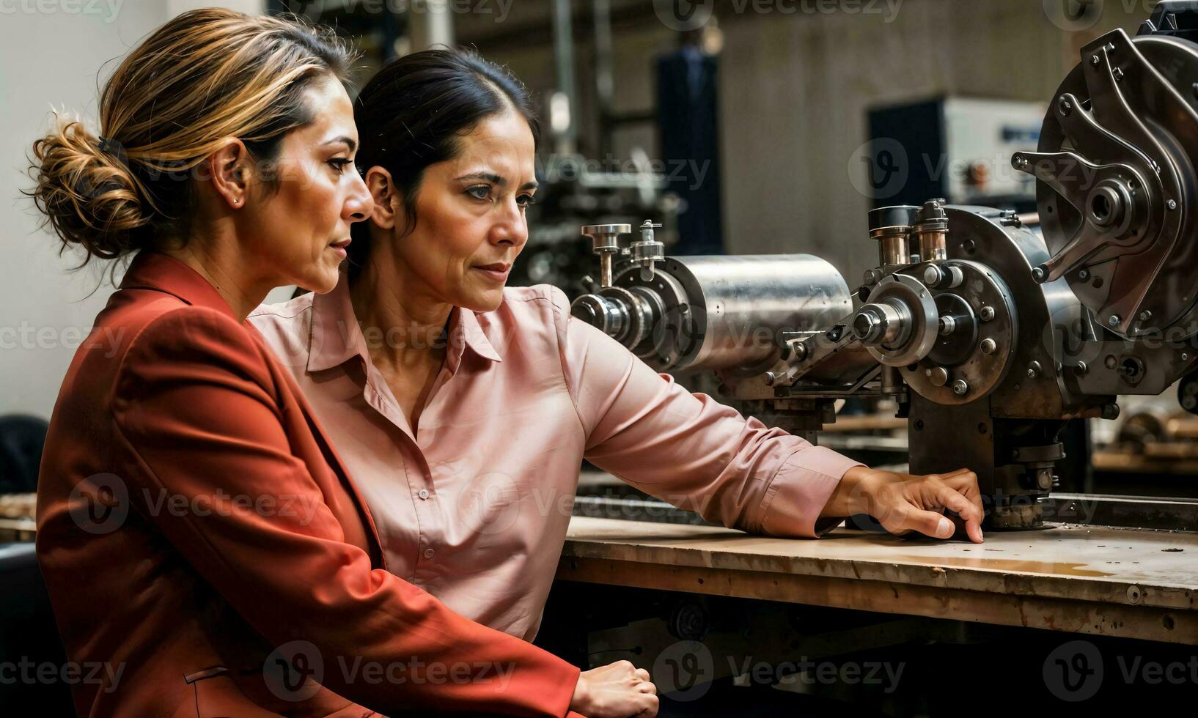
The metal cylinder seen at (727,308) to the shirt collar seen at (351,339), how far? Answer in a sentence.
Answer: It comes to 1.9ft.
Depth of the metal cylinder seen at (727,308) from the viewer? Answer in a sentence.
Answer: The metal cylinder seen at (727,308) sits about 8.7ft away.
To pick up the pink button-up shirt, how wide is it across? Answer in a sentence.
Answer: I'd estimate 1.5ft.
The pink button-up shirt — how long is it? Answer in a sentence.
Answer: That's around 2.3ft.
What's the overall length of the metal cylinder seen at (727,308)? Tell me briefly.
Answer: Probably 1.3ft.
